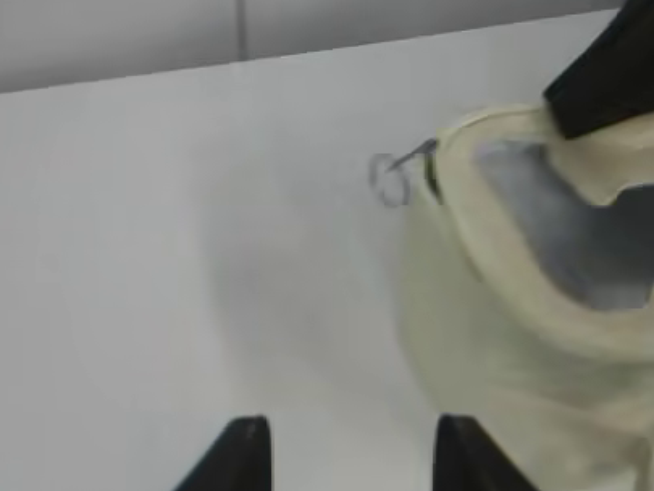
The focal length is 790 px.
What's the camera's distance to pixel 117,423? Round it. 42 centimeters
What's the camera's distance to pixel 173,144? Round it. 56 centimeters
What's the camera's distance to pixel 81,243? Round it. 50 centimeters
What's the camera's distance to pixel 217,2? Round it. 62 centimeters
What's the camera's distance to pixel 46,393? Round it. 43 centimeters
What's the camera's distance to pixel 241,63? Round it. 62 centimeters
